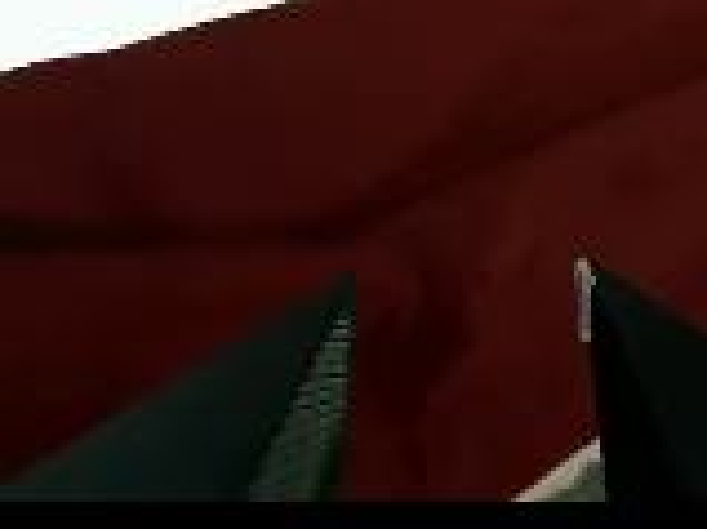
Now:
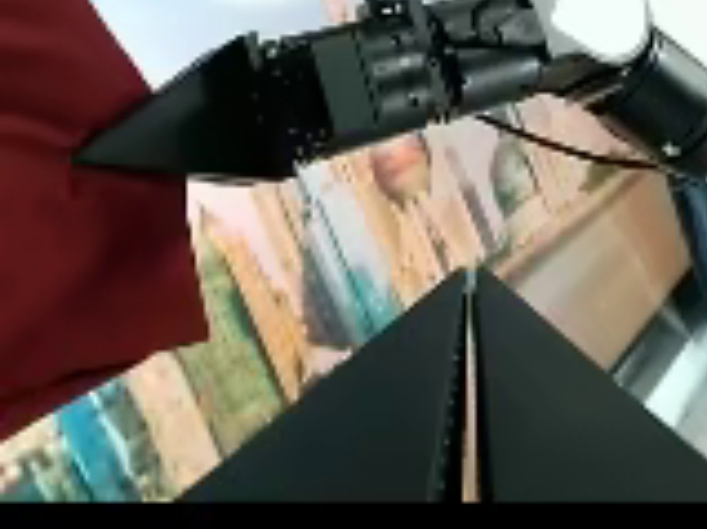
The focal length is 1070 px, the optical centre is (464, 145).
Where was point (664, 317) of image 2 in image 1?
out of view
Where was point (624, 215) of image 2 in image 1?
out of view
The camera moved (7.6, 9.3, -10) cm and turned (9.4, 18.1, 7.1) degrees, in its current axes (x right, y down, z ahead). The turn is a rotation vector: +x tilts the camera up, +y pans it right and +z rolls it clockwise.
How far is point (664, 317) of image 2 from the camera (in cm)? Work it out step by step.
Same point in image 1: out of view, so can't triangulate
Depth ≈ 92.3 cm
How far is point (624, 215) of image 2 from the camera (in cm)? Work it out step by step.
Same point in image 1: out of view, so can't triangulate
Depth ≈ 90.6 cm
